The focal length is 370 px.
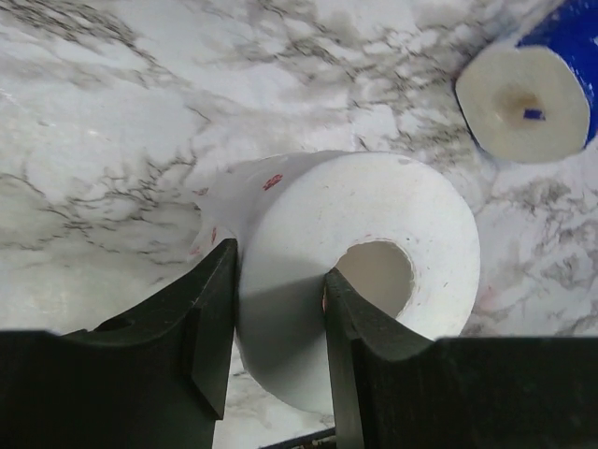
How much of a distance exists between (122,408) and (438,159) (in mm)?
326

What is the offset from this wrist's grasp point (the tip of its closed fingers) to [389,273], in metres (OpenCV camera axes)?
(0.042, -0.001, 0.001)

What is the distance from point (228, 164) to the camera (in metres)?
0.251

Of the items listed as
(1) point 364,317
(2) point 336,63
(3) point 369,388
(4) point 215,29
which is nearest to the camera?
(3) point 369,388

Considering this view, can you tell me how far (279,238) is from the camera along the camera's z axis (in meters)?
0.127

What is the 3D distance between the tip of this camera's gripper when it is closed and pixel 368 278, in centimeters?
3.4

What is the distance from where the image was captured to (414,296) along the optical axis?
15.1 cm

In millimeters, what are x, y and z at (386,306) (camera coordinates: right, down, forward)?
(35, 32, 152)

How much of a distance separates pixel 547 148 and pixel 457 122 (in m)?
0.076

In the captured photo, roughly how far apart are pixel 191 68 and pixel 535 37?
0.774 feet

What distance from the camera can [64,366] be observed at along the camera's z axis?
0.037 m

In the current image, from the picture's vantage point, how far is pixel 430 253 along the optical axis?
14.8 centimetres

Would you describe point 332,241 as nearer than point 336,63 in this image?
Yes

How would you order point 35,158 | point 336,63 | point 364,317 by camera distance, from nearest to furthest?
1. point 364,317
2. point 35,158
3. point 336,63

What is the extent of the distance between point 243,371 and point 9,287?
159mm

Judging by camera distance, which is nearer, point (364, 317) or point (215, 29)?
point (364, 317)

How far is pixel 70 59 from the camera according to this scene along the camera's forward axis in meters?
0.207

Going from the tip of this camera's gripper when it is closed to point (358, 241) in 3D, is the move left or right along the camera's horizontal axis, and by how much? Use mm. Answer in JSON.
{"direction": "right", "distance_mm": 27}

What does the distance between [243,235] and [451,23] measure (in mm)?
297

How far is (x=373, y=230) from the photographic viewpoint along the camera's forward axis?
0.137 metres

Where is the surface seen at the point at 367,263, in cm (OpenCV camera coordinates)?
(2.7, 1.4, 14.9)

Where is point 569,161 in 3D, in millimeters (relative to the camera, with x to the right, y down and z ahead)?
(300, -76, 405)

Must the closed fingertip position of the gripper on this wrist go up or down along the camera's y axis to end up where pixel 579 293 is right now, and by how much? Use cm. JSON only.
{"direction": "down", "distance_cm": 6.0}

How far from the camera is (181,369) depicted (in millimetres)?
60

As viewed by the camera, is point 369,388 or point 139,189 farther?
point 139,189

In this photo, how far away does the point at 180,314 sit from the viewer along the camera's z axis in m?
0.082

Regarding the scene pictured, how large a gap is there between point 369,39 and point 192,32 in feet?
0.444
